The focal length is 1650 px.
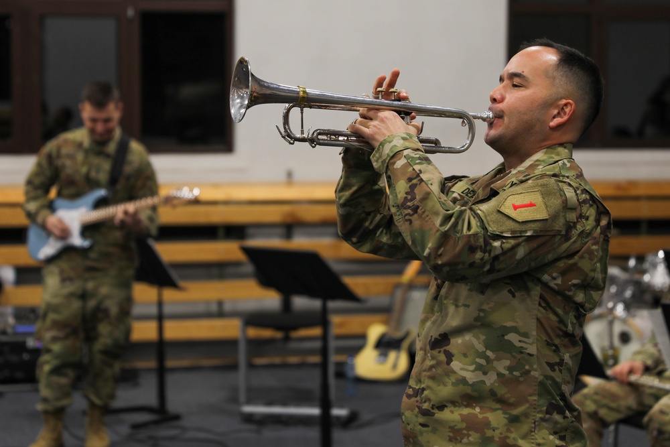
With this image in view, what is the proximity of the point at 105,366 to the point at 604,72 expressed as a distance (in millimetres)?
6718

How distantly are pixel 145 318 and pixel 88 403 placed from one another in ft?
11.4

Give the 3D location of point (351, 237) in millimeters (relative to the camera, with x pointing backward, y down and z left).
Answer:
(-4457, 38, -44)

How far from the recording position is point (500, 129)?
4.00 metres

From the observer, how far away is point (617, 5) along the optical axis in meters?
13.9

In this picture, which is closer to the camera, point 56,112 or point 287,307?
point 287,307

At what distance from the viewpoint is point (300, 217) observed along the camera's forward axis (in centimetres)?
1223

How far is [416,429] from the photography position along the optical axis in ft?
13.0

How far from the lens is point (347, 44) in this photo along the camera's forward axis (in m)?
12.9

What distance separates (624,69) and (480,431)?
11.0m

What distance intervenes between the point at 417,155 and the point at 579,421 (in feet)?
2.75

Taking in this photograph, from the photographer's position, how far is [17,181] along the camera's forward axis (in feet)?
42.0

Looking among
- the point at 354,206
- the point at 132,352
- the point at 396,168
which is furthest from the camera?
the point at 132,352

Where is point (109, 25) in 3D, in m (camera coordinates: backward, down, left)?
(-13.08, -1.57, 1.79)

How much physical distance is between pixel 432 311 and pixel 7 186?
344 inches

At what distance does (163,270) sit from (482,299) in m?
5.87

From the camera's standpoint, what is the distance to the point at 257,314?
35.9 feet

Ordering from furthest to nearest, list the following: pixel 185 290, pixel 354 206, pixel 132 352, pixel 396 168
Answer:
pixel 132 352 > pixel 185 290 > pixel 354 206 > pixel 396 168

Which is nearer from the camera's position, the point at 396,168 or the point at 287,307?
the point at 396,168

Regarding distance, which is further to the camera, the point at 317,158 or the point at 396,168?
the point at 317,158

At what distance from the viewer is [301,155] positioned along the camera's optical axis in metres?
13.1

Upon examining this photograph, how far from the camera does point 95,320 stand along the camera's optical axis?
8844 millimetres

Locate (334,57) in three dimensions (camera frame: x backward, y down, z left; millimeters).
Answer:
(-12859, -1297, 3)
